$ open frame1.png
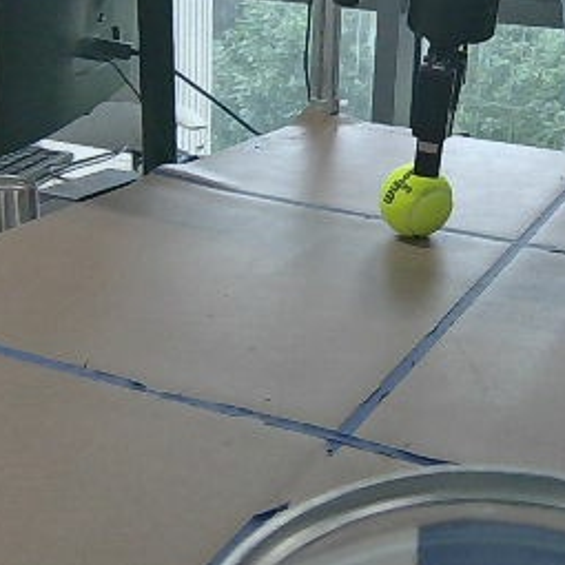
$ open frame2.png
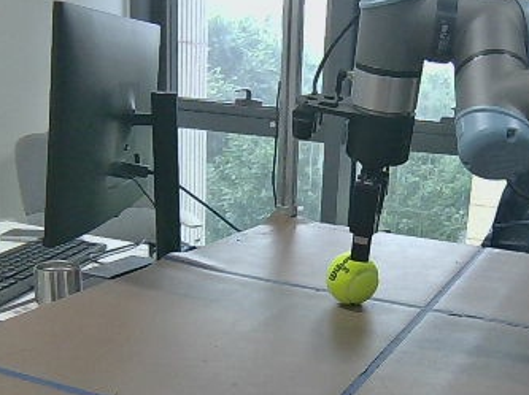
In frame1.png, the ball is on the right.
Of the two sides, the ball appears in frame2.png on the right.
